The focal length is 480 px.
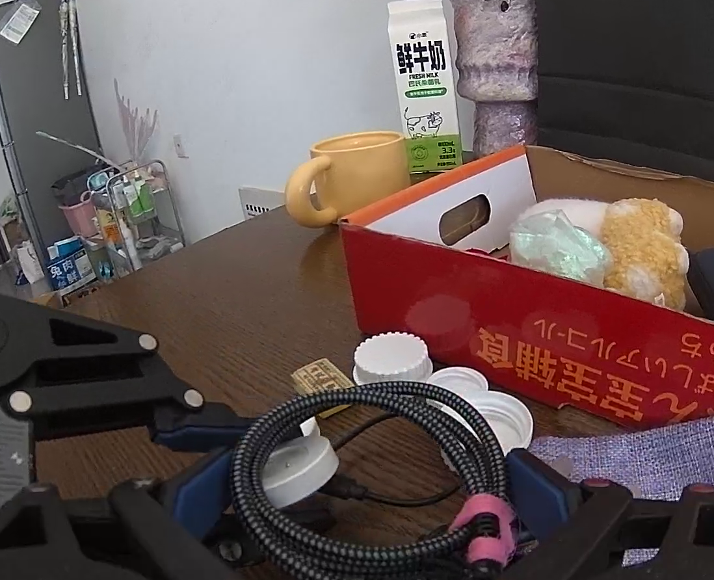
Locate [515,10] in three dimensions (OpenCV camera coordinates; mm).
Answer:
(183, -338, 485)

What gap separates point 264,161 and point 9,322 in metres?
1.15

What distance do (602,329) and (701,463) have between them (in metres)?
0.07

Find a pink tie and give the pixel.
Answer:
(491, 549)

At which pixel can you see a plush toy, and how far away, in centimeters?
[640, 249], 24.1 centimeters

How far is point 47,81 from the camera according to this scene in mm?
2058

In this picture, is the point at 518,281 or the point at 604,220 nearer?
the point at 518,281

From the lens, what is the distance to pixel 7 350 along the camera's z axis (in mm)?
127

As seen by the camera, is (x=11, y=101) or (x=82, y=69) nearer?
(x=11, y=101)

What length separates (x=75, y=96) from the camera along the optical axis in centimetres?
219.0

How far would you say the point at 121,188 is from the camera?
1.59m

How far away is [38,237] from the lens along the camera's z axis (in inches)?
90.47

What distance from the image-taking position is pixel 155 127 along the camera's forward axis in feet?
5.53

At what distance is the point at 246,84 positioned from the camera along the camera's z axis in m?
1.14

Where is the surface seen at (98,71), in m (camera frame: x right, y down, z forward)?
(-1.290, -1.127, 2.003)

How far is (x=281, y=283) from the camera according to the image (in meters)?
0.38

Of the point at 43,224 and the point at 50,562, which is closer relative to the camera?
the point at 50,562

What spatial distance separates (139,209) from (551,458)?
67.72 inches

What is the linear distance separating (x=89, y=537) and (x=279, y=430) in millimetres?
75

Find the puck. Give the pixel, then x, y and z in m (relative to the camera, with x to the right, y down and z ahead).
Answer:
(300, 467), at (-0.018, 0.056, 0.144)
